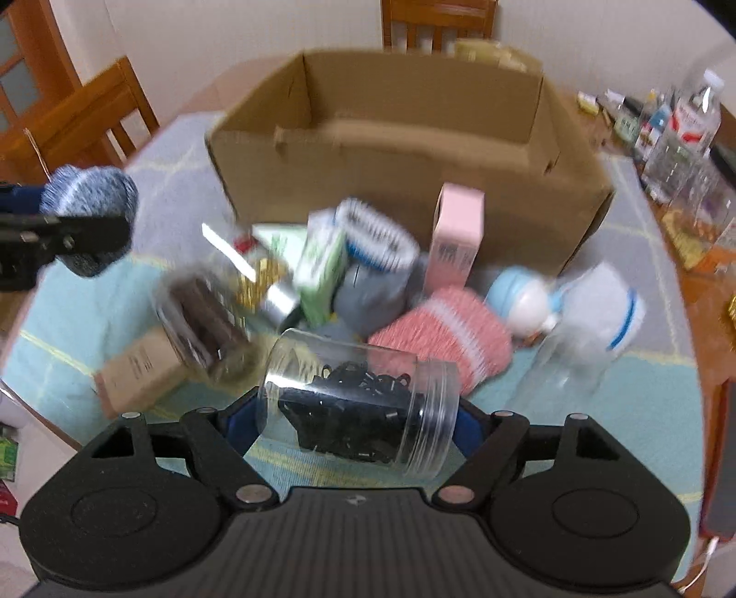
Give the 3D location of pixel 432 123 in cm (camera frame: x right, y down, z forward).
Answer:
(9.5, -23.9, 37.0)

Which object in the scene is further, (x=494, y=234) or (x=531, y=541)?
(x=494, y=234)

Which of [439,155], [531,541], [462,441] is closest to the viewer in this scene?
[531,541]

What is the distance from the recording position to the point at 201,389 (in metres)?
0.230

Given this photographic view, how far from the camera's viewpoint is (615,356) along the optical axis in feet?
0.681

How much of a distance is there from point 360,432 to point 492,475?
57 millimetres

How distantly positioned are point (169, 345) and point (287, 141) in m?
0.164

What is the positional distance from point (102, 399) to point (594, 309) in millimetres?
366

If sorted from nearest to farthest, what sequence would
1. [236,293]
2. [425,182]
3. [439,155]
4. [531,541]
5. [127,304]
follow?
[531,541] → [439,155] → [425,182] → [236,293] → [127,304]

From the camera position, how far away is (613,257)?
27.0cm

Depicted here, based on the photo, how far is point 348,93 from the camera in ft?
1.176

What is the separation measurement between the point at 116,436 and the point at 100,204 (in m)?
0.117

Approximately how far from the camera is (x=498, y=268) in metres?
0.266

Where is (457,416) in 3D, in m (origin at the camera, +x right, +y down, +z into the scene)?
(0.035, 0.036, 0.113)

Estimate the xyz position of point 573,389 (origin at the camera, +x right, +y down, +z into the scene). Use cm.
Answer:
(16.1, 5.5, 21.2)

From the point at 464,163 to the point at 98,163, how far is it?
85.2cm

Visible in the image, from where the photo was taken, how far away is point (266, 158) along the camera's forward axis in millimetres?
219

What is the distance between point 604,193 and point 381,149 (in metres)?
0.151

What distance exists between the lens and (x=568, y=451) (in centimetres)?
6.8

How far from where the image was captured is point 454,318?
0.209 meters

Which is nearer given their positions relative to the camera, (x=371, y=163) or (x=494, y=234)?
(x=371, y=163)

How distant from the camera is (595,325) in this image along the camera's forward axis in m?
0.200

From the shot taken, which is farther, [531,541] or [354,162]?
[354,162]
